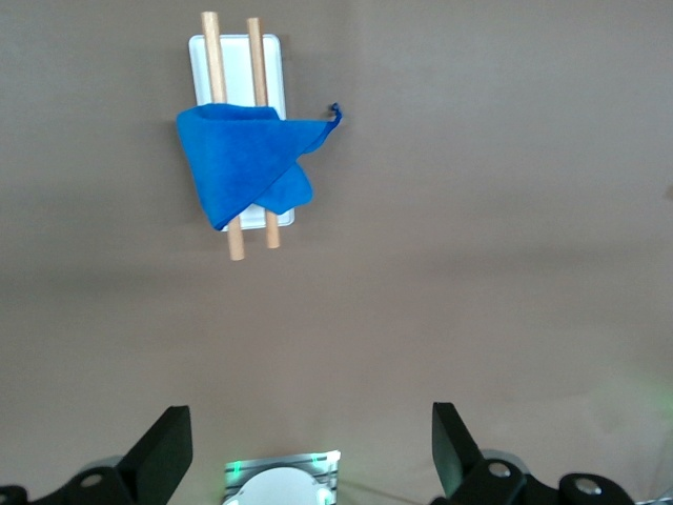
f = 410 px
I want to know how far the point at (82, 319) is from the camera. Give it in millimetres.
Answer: approx. 559 mm
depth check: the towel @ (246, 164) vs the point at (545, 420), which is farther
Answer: the point at (545, 420)
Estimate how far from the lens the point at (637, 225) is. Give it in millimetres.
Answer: approx. 700 mm
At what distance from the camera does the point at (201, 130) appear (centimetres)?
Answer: approx. 39.5 cm
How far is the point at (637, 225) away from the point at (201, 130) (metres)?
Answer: approx. 0.722 m
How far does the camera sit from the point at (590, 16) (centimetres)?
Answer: approx. 56.9 cm
